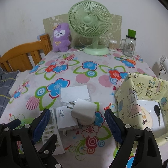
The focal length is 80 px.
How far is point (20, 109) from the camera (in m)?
0.22
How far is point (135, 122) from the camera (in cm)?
8.9
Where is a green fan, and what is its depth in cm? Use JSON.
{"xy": [89, 26], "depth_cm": 28.5}
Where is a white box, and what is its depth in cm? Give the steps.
Location: (74, 93)
Endpoints: (60, 97), (88, 90)
Apparent size = √((88 - 60)² + (97 - 90)²) = 29 px
Physical size ≈ 7.7 cm
Distance = focal length · physical size / apparent size = 80 · 7.7 / 29 = 21.2 cm
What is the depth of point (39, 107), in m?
0.23
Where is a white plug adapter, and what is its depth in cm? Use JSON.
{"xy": [84, 111], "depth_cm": 15.5}
